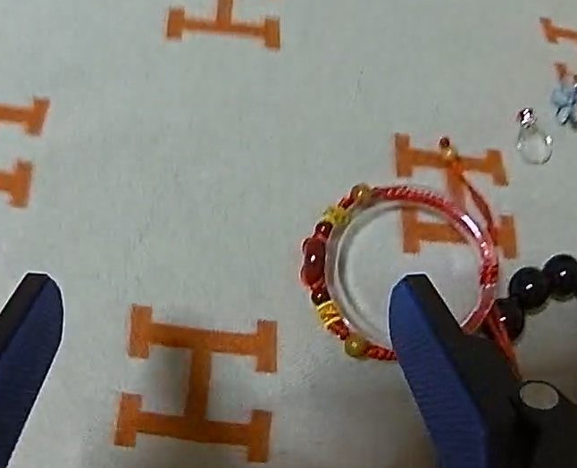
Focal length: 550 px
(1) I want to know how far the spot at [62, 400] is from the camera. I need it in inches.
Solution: 6.0
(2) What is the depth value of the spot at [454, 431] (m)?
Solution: 0.086
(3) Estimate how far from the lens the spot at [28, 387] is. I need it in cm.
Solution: 9.3
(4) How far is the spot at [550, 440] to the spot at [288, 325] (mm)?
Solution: 107
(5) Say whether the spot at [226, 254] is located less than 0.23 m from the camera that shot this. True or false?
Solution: true
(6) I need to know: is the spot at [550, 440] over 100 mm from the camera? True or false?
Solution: false
